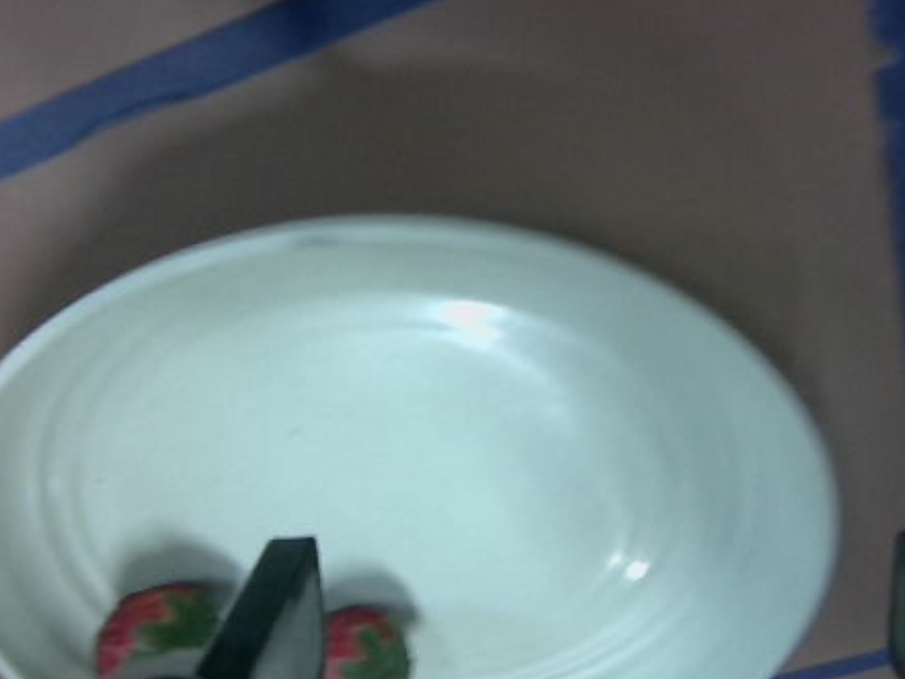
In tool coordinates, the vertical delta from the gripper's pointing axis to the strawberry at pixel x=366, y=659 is 5.9 cm down.
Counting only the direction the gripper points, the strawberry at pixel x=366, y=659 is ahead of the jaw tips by 6.5 cm.
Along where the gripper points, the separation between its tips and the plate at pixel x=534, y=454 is 6.0 cm.
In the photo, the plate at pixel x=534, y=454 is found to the left of the gripper.
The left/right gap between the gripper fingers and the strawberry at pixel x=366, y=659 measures 5.5 cm left.
